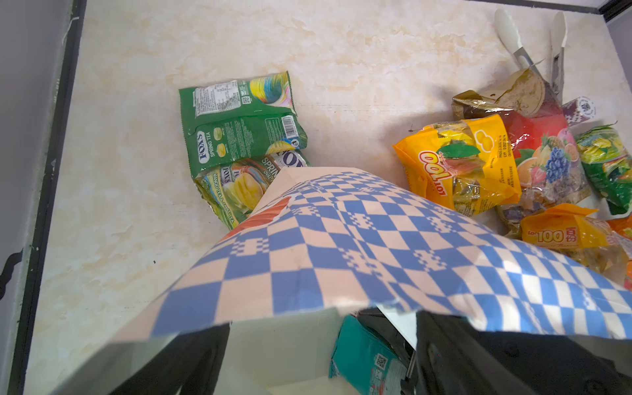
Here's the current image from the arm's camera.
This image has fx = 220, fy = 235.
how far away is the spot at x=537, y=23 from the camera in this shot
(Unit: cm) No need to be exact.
50 cm.
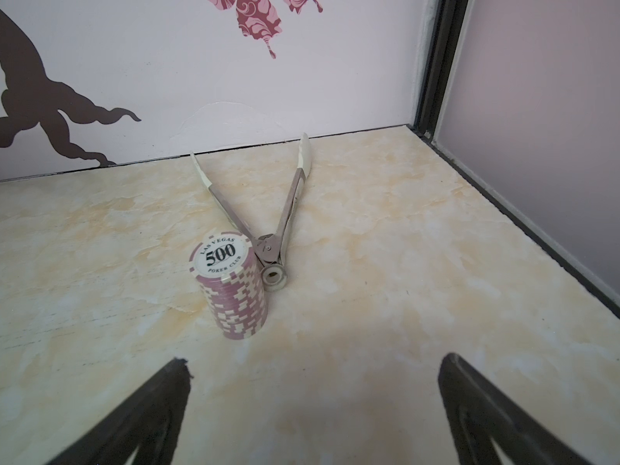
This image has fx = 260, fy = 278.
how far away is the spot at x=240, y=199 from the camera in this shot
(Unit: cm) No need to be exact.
32 cm.
